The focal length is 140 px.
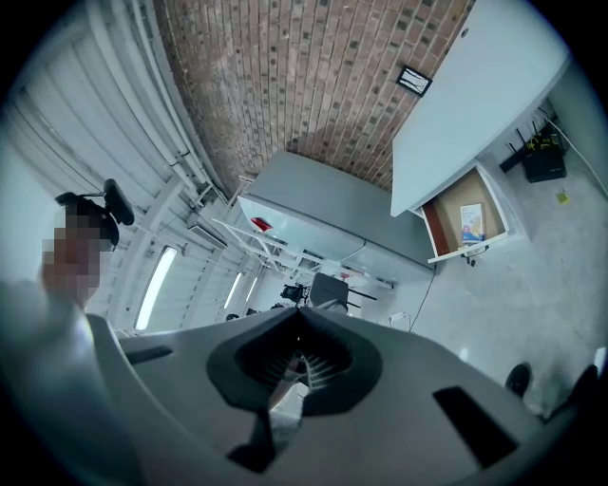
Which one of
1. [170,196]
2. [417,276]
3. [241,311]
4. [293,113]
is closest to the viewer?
[293,113]

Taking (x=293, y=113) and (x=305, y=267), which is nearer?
(x=293, y=113)

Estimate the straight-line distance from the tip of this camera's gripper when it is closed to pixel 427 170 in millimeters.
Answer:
554

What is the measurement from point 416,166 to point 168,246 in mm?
2282

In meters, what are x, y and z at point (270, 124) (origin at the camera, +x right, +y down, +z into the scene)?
(-0.238, -0.875, 0.910)

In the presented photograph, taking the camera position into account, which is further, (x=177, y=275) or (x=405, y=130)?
(x=177, y=275)

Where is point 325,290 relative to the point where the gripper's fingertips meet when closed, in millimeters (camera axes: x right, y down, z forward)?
(231, 432, 1191)

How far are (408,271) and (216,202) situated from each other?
101.54 inches

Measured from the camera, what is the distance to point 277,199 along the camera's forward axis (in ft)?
2.845

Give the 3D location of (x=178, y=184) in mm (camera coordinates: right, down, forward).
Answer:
(-1530, -682, 1390)

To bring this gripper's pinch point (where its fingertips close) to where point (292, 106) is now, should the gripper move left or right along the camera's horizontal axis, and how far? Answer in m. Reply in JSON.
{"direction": "left", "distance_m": 0.055}

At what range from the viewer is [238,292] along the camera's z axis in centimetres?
415.5

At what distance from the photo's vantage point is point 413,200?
39.5cm

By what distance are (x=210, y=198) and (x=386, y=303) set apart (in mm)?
2722

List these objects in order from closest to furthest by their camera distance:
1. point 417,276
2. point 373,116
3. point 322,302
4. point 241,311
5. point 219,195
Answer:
point 373,116, point 417,276, point 322,302, point 219,195, point 241,311

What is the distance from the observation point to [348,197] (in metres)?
0.938

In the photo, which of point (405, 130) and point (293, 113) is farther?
point (293, 113)

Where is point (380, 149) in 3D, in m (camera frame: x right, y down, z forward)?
(0.530, -0.606, 0.801)

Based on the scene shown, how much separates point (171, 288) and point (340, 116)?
10.907 ft

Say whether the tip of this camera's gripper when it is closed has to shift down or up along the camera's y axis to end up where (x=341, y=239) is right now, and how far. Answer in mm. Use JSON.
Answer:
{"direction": "up", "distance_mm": 52}

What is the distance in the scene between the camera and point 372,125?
683 millimetres

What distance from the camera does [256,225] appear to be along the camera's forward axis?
3.557 ft

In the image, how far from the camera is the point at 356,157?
932 millimetres

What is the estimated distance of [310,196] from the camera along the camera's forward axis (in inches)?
35.46

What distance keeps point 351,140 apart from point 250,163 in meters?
1.065

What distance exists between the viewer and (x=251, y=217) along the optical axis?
1055mm

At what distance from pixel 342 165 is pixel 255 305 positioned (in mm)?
4501
